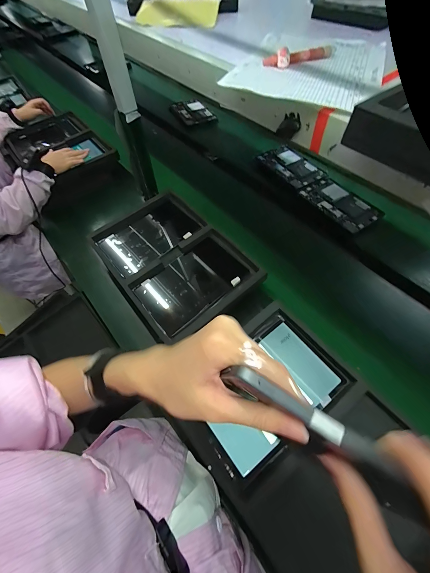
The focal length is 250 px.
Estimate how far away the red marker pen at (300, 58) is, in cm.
39.8
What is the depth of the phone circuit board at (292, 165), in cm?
100.8
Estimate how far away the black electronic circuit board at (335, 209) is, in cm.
88.1
